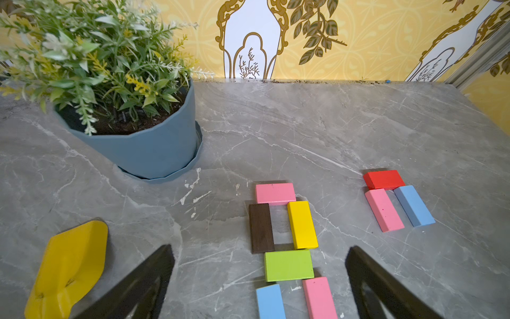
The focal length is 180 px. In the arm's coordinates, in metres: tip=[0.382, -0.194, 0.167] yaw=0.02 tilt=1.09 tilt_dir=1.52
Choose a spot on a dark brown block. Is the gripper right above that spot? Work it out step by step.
Dark brown block: at (261, 229)
Where the gripper would land: (240, 275)
Offset right in the picture ≈ 0.025 m
Offset up in the picture ≈ 0.049 m
Picture right, in the arm's axes = (cos(yaw), sin(yaw)) = (cos(0.02), sin(0.02)) = (1.000, 0.020)
Picture up, in the arm's axes = (-sin(yaw), cos(yaw)) = (-0.020, 1.000)
Move = offset right × picture right + offset up × picture up = 0.025 × (1.000, 0.020) + 0.049 × (-0.020, 1.000) = (0.024, 0.050) m
Goal = tip + move = (0.382, -0.194) + (0.024, 0.050) = (0.406, -0.144) m
Length of the move = √(0.024² + 0.050²) = 0.055 m
Lined up (within 0.02 m)? 0.055 ≥ 0.02, so no
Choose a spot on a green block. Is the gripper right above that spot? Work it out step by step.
Green block: at (287, 265)
Where the gripper would land: (240, 275)
Offset right in the picture ≈ 0.058 m
Offset up in the picture ≈ 0.010 m
Picture right, in the arm's axes = (cos(yaw), sin(yaw)) = (cos(0.02), sin(0.02)) = (1.000, 0.020)
Picture up, in the arm's axes = (-sin(yaw), cos(yaw)) = (-0.020, 1.000)
Move = offset right × picture right + offset up × picture up = 0.058 × (1.000, 0.020) + 0.010 × (-0.020, 1.000) = (0.058, 0.011) m
Goal = tip + move = (0.382, -0.194) + (0.058, 0.011) = (0.440, -0.183) m
Length of the move = √(0.058² + 0.011²) = 0.059 m
Lined up (within 0.02 m)? 0.059 ≥ 0.02, so no
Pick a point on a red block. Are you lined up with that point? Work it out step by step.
Red block: at (386, 180)
Where the gripper would land: (240, 275)
Offset right in the picture ≈ 0.247 m
Offset up in the picture ≈ 0.131 m
Picture right, in the arm's axes = (cos(yaw), sin(yaw)) = (cos(0.02), sin(0.02)) = (1.000, 0.020)
Picture up, in the arm's axes = (-sin(yaw), cos(yaw)) = (-0.020, 1.000)
Move = offset right × picture right + offset up × picture up = 0.247 × (1.000, 0.020) + 0.131 × (-0.020, 1.000) = (0.244, 0.136) m
Goal = tip + move = (0.382, -0.194) + (0.244, 0.136) = (0.626, -0.058) m
Length of the move = √(0.244² + 0.136²) = 0.279 m
Lined up (within 0.02 m)? 0.279 ≥ 0.02, so no
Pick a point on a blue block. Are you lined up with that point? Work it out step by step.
Blue block: at (418, 214)
Where the gripper would land: (240, 275)
Offset right in the picture ≈ 0.274 m
Offset up in the picture ≈ 0.076 m
Picture right, in the arm's axes = (cos(yaw), sin(yaw)) = (cos(0.02), sin(0.02)) = (1.000, 0.020)
Picture up, in the arm's axes = (-sin(yaw), cos(yaw)) = (-0.020, 1.000)
Move = offset right × picture right + offset up × picture up = 0.274 × (1.000, 0.020) + 0.076 × (-0.020, 1.000) = (0.272, 0.081) m
Goal = tip + move = (0.382, -0.194) + (0.272, 0.081) = (0.654, -0.113) m
Length of the move = √(0.272² + 0.081²) = 0.284 m
Lined up (within 0.02 m)? 0.284 ≥ 0.02, so no
